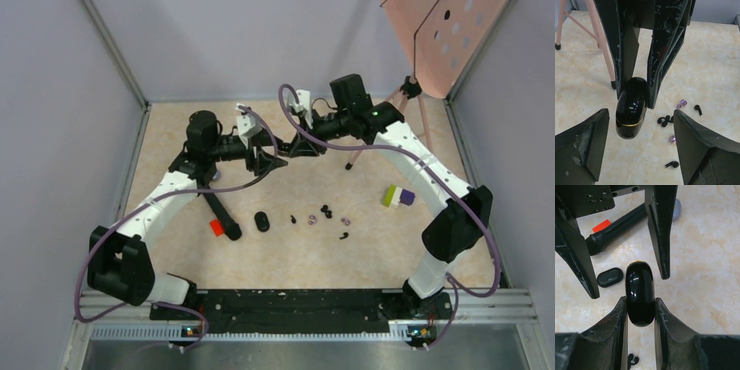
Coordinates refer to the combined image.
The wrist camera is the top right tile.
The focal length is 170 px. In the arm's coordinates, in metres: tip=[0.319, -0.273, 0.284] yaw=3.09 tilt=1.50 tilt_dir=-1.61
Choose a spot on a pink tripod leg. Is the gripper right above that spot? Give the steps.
Pink tripod leg: pixel (602, 46)
Going straight down, the gripper lands at: (647, 172)
Error right in the picture ≈ -0.107 m
Error up in the picture ≈ 0.277 m
Picture right, in the arm's axes = (cos(yaw), sin(yaw)) = (cos(3.09), sin(3.09)) = (-0.999, 0.052)
Picture up, in the arm's axes = (-sin(yaw), cos(yaw)) = (-0.052, -0.999)
Move = error right × picture right + error up × picture up = -0.107 × (-0.999, 0.052) + 0.277 × (-0.052, -0.999) = (0.092, -0.282) m
Goal = tip + move = (0.319, -0.273) + (0.092, -0.282) = (0.411, -0.555) m
Distance to move = √(0.092² + (-0.282)²) = 0.297 m
Lined up (within 0.02 m)? 0.297 ≥ 0.02, so no
